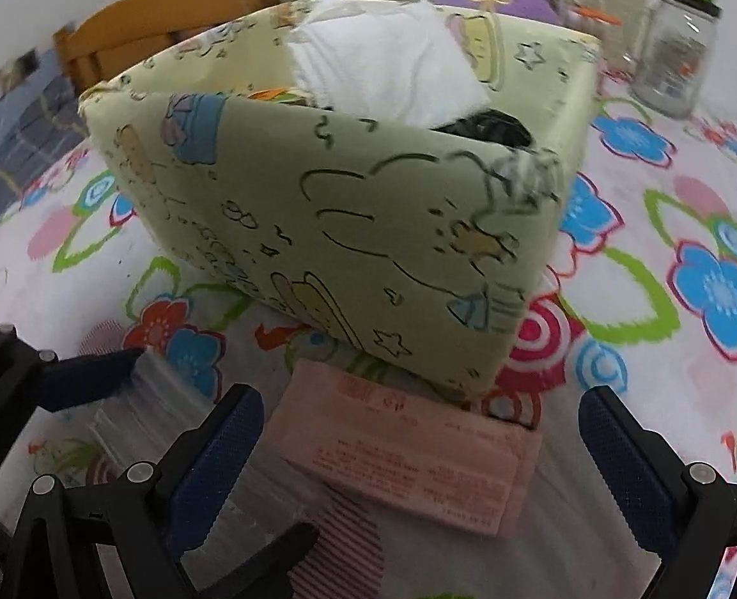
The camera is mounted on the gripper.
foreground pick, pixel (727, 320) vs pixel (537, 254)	pixel (537, 254)
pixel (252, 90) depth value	209 millimetres
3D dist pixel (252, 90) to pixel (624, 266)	235 millimetres
